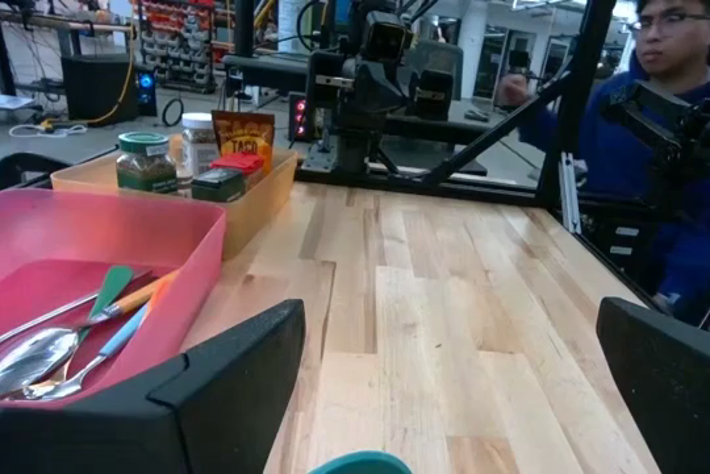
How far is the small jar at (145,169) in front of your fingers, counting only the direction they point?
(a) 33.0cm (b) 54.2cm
a
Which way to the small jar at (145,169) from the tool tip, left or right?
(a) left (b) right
a
